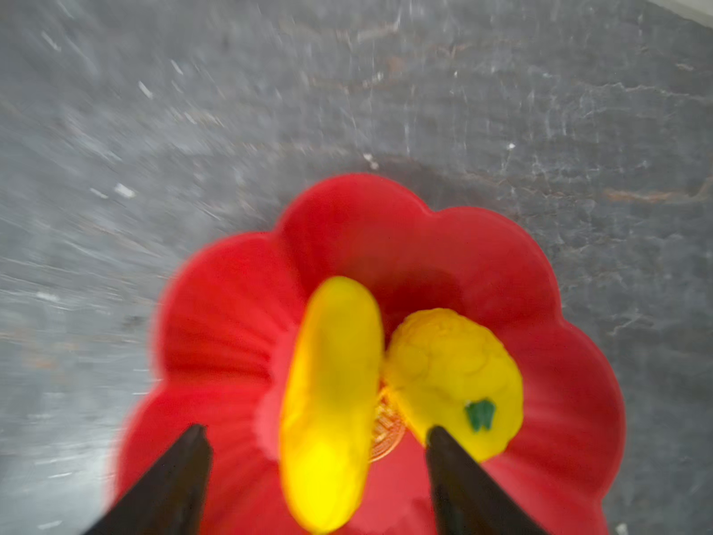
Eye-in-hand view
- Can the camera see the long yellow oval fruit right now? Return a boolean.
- true
